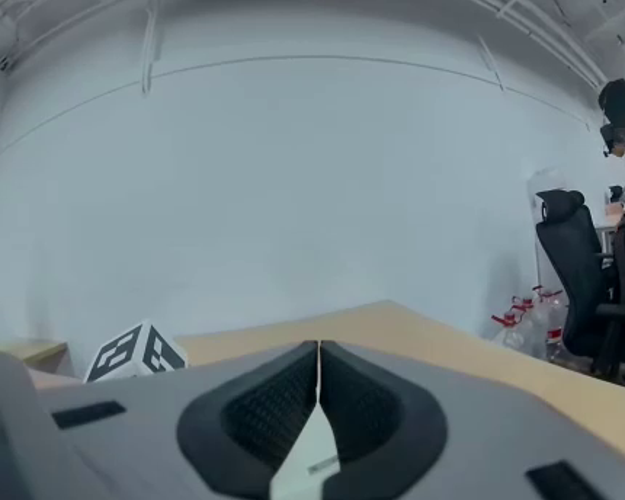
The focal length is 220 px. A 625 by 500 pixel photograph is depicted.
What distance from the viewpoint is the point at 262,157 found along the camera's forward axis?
3.249 ft

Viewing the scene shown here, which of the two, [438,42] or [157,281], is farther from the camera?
[438,42]

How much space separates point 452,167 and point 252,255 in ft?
4.085

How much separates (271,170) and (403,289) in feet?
2.926

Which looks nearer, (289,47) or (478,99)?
(289,47)

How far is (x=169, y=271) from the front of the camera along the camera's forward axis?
0.930m

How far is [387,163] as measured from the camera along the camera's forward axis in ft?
3.537

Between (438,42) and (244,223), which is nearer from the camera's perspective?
(244,223)

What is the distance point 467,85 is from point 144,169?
7.223 ft

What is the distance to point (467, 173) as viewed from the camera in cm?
115.5

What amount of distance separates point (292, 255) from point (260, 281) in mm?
189

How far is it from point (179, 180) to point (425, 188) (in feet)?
4.198

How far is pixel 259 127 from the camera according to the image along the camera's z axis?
98.8cm

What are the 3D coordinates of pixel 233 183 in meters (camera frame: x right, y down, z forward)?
(-0.374, -0.307, 0.972)

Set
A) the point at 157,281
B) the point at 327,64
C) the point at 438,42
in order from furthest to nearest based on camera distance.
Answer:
the point at 438,42 > the point at 327,64 > the point at 157,281

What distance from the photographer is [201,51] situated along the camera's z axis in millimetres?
942

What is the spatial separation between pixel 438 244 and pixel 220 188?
1169 mm

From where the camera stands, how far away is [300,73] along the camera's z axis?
1.018 m

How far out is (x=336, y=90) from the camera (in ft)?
3.428

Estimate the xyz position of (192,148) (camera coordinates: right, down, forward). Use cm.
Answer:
(-59.5, -49.1, 94.4)

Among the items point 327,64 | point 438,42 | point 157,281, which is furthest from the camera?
point 438,42

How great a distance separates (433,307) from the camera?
111.2 cm

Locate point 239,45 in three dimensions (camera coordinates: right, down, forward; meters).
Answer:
(-0.448, -1.210, 0.972)
